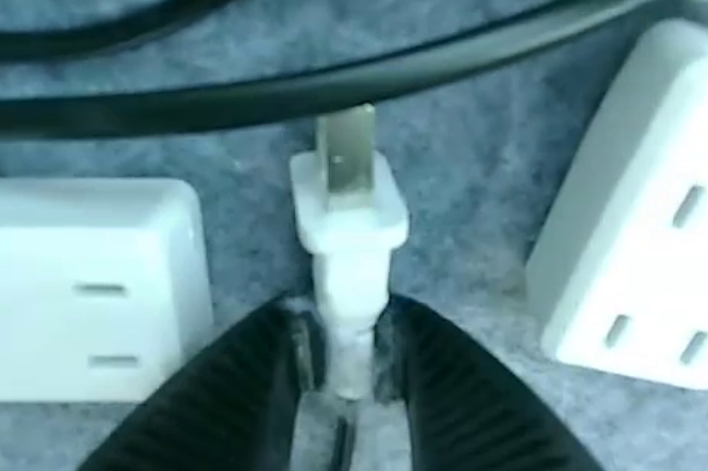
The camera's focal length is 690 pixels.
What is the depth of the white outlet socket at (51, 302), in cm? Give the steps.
True size ≈ 3.6 cm
Edge pixels: (51, 179), (51, 401)
Size in pixels = 401 − 179 = 222 px
Distance = focal length × true size ÷ size in pixels = 690 × 3.6 ÷ 222 = 11.2 cm
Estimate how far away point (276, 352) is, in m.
0.10
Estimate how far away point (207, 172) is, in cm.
11.1
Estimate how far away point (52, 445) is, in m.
0.13
